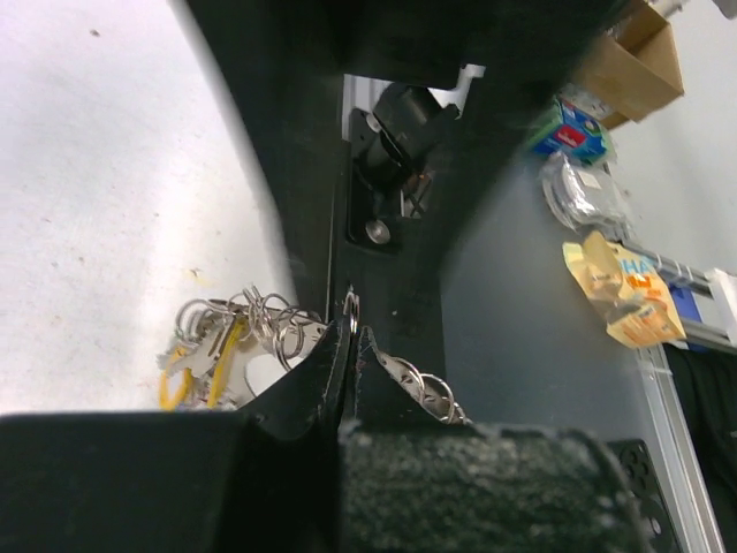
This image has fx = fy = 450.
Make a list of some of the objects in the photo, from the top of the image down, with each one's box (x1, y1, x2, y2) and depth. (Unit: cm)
1. cardboard box: [572, 0, 684, 129], 77.7 cm
2. clear plastic package: [540, 152, 631, 237], 67.4 cm
3. yellow snack bag: [563, 232, 685, 348], 60.5 cm

